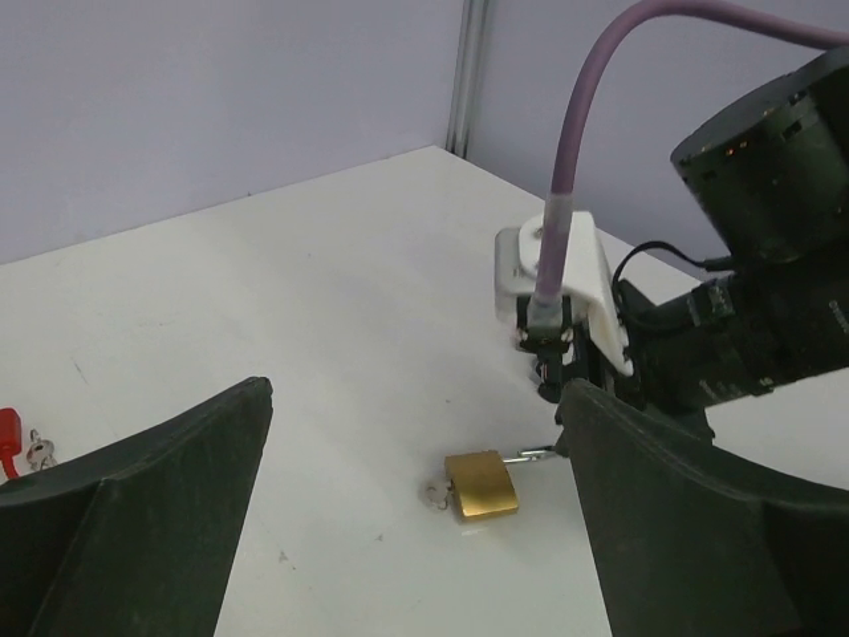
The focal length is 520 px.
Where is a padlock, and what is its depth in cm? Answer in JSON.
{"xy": [482, 490], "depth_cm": 34.8}
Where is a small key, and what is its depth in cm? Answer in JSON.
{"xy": [40, 457], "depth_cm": 35.2}
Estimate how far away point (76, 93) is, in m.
0.475
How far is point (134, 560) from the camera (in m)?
0.081
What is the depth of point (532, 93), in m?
0.739
